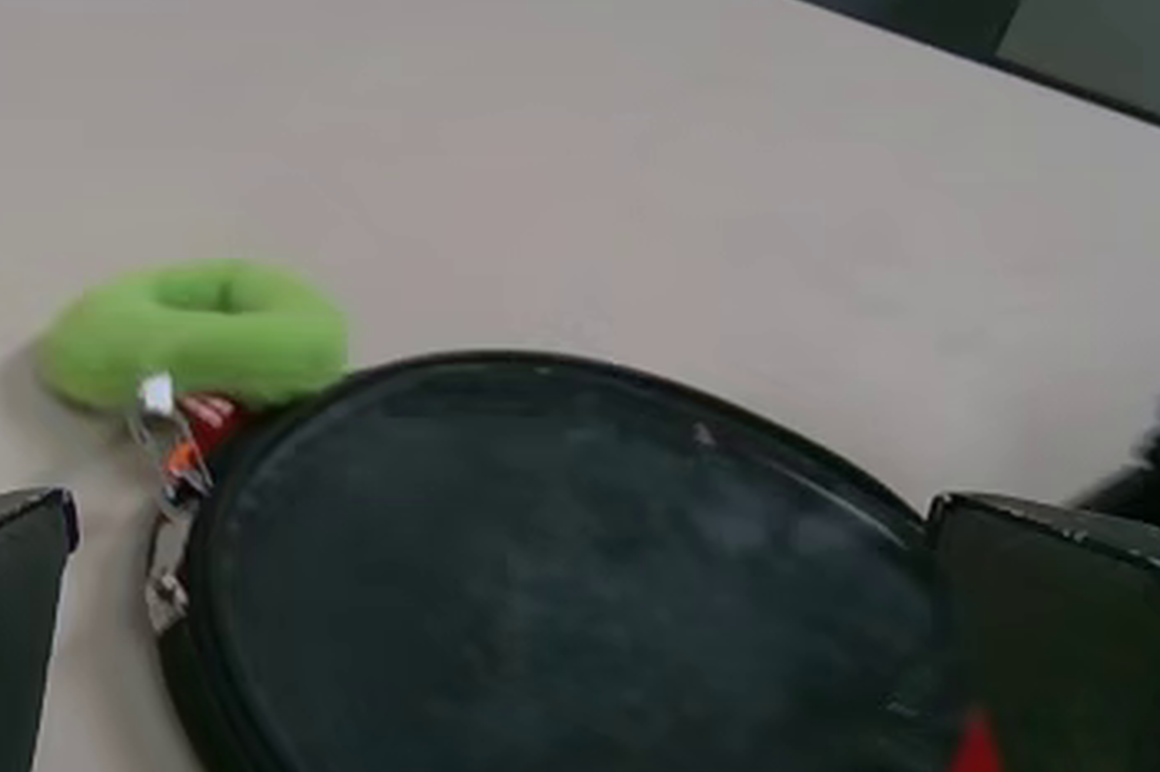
Prompt: Looking at this picture, how long is the green plush charm?
1. 10.6 centimetres
2. 16.2 centimetres
3. 4.6 centimetres
4. 7.0 centimetres
Response: 4

Prompt: Depth estimate for the green plush charm, please.
1. 29.6 centimetres
2. 10.0 centimetres
3. 51.1 centimetres
4. 17.2 centimetres
Response: 1

